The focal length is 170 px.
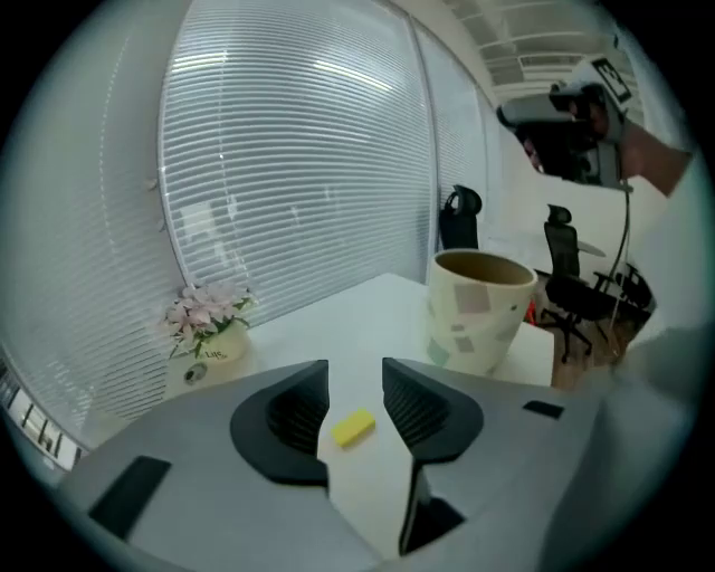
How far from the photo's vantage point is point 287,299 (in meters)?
0.49

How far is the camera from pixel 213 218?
0.32 metres

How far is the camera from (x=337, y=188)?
1.624 feet

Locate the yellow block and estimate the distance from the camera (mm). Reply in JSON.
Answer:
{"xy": [354, 428], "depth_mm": 190}

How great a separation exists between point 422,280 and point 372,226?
21.14 inches

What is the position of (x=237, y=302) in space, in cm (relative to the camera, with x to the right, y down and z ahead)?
(-25.1, 4.1, 30.6)

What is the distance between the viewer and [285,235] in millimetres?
444

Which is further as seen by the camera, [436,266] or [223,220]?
[223,220]

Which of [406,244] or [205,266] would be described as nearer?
[205,266]

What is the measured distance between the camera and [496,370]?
0.25 m

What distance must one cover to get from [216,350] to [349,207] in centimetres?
55.1

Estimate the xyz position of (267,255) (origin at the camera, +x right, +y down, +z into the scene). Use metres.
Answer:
(-0.248, -0.075, 0.428)

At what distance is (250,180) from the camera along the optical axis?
0.34 m

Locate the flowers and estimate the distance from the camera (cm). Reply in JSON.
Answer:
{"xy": [209, 325], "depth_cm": 25.4}

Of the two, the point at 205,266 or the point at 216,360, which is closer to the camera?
the point at 216,360

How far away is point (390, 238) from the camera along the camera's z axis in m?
0.71

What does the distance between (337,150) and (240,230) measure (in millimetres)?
380

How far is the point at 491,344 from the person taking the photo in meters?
0.21

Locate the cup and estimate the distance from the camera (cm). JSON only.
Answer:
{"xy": [479, 307], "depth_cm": 19.4}

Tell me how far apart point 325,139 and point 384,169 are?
0.26 meters
